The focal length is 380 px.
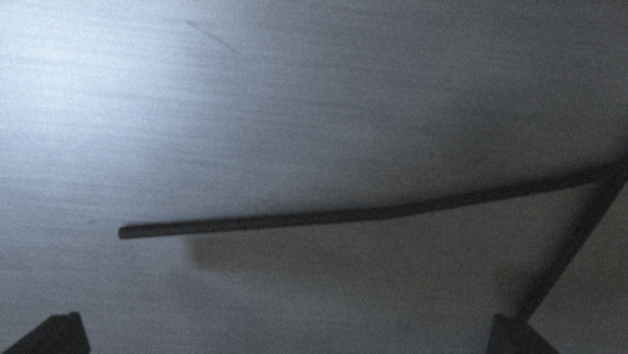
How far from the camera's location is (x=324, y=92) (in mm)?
108

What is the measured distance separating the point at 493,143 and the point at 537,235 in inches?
1.59

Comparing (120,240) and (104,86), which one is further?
(120,240)

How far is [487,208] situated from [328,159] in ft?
0.184

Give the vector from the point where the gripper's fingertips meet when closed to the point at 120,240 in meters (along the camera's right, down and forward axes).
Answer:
(-0.057, -0.018, 0.030)

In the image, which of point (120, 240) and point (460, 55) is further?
point (120, 240)

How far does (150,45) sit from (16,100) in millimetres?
43

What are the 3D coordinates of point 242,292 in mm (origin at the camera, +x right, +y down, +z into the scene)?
(-26, 42, 137)

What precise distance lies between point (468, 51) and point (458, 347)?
0.375ft

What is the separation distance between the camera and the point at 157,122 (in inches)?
4.33

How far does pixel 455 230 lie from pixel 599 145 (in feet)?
0.165

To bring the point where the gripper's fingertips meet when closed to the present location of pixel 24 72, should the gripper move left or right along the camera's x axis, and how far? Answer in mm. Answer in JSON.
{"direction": "left", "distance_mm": 72}

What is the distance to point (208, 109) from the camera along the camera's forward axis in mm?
109

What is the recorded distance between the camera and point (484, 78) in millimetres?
108

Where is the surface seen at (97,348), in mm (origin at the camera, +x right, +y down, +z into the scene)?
(-84, 66, 146)

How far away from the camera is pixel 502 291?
0.140 meters

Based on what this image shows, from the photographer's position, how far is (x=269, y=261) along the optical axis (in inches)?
5.17

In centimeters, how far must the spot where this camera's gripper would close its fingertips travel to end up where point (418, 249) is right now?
5.8

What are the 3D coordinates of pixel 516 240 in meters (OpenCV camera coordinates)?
(0.070, 0.022, 0.131)

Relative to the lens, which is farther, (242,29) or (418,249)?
(418,249)

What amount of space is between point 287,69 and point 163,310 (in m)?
0.098

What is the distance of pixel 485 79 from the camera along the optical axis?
108 mm

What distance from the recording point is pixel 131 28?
0.099 metres

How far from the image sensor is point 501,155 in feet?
0.386
